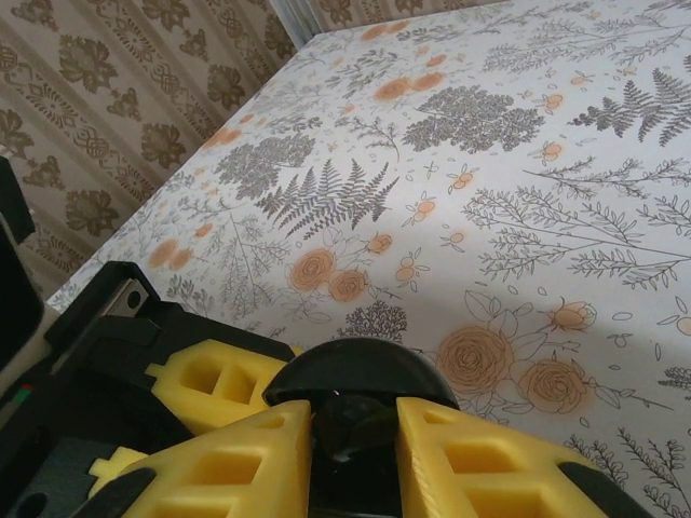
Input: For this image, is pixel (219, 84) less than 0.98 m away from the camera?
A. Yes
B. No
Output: A
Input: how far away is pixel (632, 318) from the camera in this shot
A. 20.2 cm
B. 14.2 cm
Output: A
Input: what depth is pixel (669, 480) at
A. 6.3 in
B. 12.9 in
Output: A
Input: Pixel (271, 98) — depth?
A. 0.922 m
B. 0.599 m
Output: B
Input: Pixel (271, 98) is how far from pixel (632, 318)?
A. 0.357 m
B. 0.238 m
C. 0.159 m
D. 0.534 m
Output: D
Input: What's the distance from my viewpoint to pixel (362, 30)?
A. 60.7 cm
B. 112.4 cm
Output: A
